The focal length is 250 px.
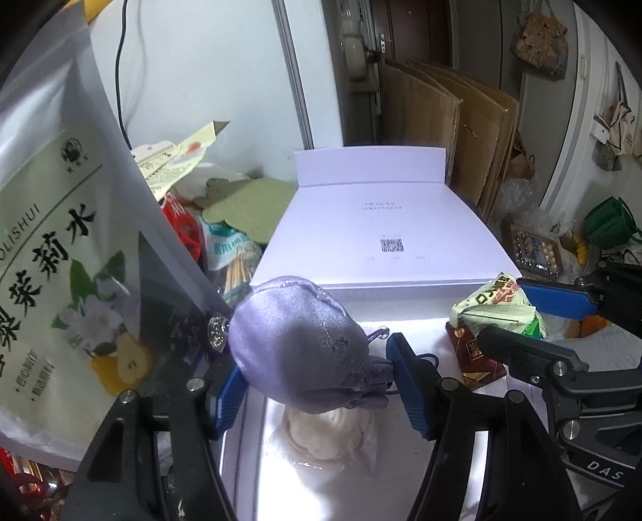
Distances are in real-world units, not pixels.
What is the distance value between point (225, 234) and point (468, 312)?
0.744ft

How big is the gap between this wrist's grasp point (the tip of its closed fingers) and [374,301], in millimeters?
69

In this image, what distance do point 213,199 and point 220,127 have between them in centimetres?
9.0

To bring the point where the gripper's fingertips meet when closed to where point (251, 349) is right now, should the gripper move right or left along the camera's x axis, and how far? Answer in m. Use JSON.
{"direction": "left", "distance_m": 0.023}

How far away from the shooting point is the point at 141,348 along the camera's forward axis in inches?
4.05

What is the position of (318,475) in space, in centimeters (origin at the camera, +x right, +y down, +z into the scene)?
(-0.1, 15.3, 13.8)

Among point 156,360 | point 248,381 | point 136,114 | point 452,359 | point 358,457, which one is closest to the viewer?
point 248,381

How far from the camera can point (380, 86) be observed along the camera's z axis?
2.225 feet

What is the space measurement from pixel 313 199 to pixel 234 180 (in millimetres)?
123

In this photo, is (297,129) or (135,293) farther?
(297,129)

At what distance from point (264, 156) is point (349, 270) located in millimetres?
255

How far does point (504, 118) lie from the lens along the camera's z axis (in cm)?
22.0

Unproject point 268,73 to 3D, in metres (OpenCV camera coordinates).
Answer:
(-0.065, -0.248, 0.231)

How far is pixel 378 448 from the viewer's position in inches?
5.73

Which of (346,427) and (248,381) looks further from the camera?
(346,427)

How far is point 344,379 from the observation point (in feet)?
0.259

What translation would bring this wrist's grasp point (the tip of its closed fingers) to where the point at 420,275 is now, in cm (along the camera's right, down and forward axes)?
(7.3, -3.1, 3.8)

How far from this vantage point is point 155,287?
0.366 ft

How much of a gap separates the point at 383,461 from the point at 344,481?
0.033 metres

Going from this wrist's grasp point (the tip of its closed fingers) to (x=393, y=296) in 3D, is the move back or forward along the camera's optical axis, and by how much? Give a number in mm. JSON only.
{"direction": "forward", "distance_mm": 47}

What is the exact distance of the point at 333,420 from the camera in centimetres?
15.1

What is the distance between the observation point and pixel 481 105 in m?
0.262

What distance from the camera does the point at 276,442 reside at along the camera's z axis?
157 mm

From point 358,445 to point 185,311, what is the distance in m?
0.152

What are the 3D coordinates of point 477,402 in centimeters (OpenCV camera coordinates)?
(5.4, 4.5, 6.3)

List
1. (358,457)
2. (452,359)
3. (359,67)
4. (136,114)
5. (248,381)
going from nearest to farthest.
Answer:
(248,381)
(358,457)
(452,359)
(136,114)
(359,67)

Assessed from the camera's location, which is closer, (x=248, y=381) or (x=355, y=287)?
(x=248, y=381)
